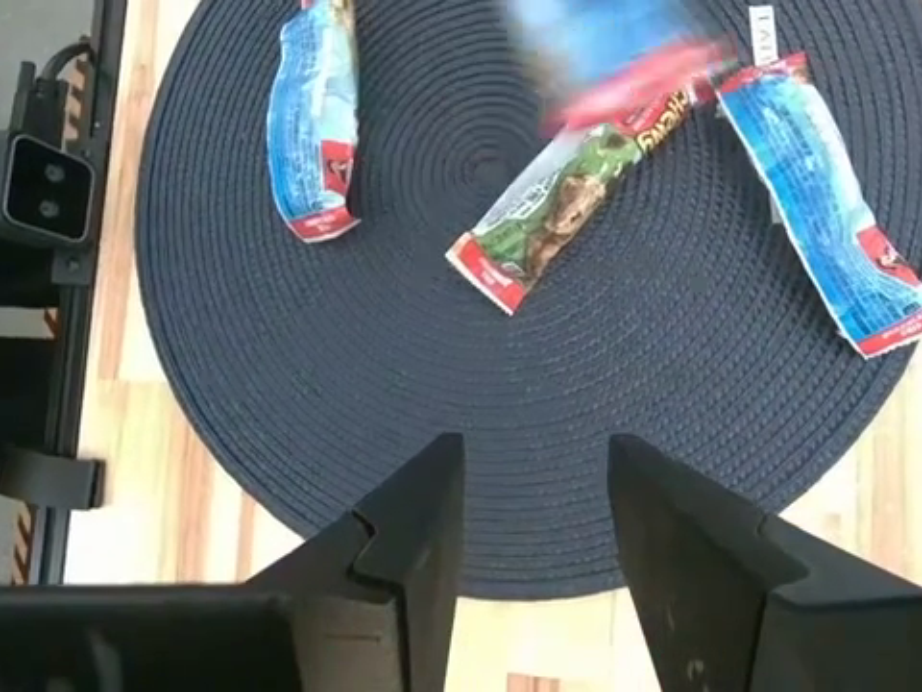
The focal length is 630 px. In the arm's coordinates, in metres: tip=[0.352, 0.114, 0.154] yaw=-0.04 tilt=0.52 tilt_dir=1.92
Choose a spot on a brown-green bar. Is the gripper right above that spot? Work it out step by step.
Brown-green bar: pixel (563, 202)
Spot straight below the gripper: (584, 438)
Offset right in the picture: about -0.005 m
Offset up in the picture: about 0.095 m
Picture right, in the arm's axes = (cos(yaw), sin(yaw)) = (cos(-0.04), sin(-0.04)) = (0.999, -0.040)
Picture up, in the arm's axes = (-sin(yaw), cos(yaw)) = (0.040, 0.999)
Move = offset right * picture right + offset up * picture up = -0.005 * (0.999, -0.040) + 0.095 * (0.040, 0.999) = (-0.001, 0.095) m
Goal = tip + move = (0.352, 0.114) + (-0.001, 0.095) = (0.351, 0.209) m
Distance to move = sqrt((-0.001)^2 + 0.095^2) = 0.095 m
Lined up (within 0.02 m)? 0.095 >= 0.02, so no
